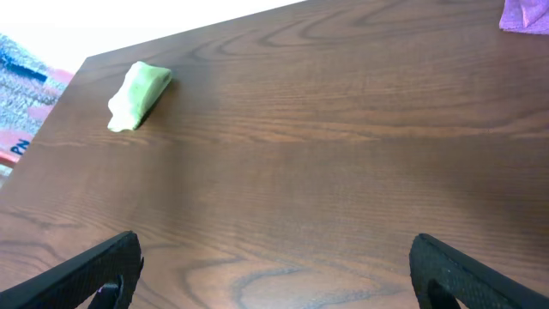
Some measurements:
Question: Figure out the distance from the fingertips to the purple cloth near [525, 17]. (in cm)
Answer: 45.0

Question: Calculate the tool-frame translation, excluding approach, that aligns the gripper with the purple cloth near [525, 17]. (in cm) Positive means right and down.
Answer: (31.2, -8.2)

